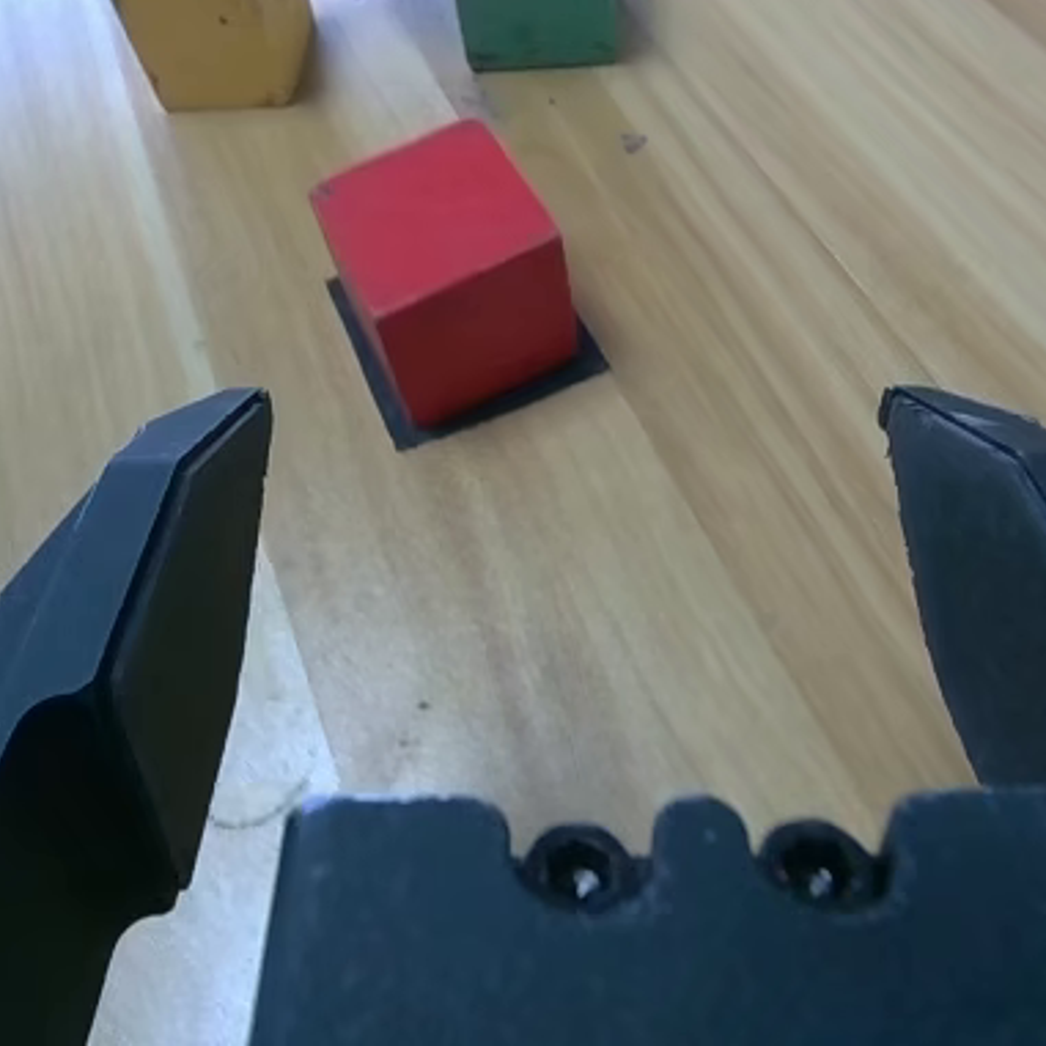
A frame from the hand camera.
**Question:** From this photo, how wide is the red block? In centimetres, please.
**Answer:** 4.1

